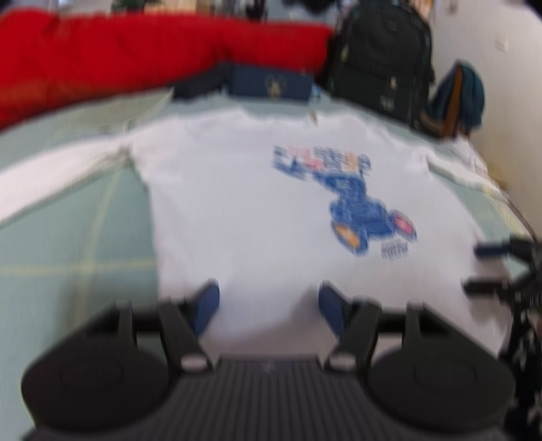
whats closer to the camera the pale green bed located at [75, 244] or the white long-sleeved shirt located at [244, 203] The pale green bed.
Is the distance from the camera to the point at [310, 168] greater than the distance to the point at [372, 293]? Yes.
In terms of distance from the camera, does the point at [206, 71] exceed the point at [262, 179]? Yes.
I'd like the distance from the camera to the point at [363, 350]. 65 millimetres.
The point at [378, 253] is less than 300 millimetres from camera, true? Yes.
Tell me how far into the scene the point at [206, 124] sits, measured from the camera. 332 millimetres.
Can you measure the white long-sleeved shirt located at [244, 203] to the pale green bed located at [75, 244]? 153 millimetres.
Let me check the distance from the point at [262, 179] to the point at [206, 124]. 146 millimetres.
